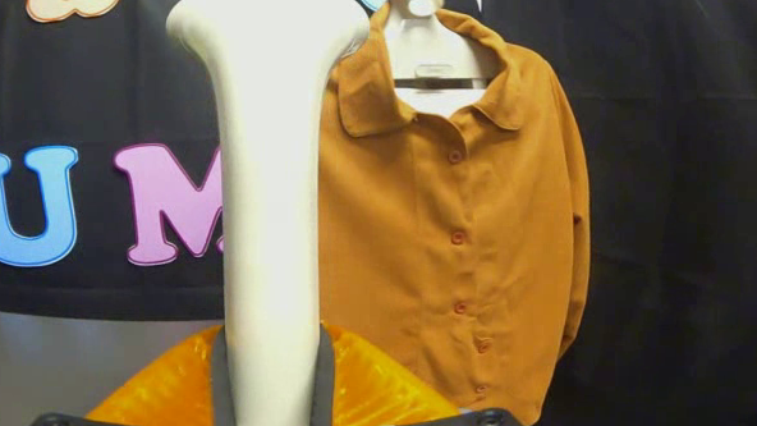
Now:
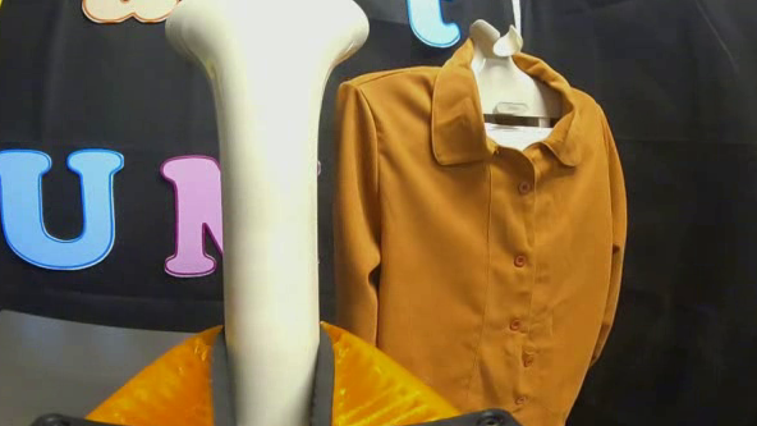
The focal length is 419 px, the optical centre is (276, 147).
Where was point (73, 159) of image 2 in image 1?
[30, 157]
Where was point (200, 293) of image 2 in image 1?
[162, 281]
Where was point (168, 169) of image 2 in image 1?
[120, 160]
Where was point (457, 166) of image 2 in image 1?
[371, 138]
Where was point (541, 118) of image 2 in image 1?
[475, 79]
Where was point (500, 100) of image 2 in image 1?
[420, 62]
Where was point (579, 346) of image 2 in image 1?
[543, 325]
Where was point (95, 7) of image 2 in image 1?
[38, 7]
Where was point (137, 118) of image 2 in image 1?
[86, 111]
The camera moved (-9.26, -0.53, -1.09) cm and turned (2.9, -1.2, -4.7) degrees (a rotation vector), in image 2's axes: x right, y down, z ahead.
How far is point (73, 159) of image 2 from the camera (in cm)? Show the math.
In image 1: (30, 157)
Lens distortion: too large to triangulate
Depth ≈ 86.0 cm
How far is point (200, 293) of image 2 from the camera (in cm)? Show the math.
In image 1: (162, 281)
Lens distortion: too large to triangulate
Depth ≈ 89.3 cm
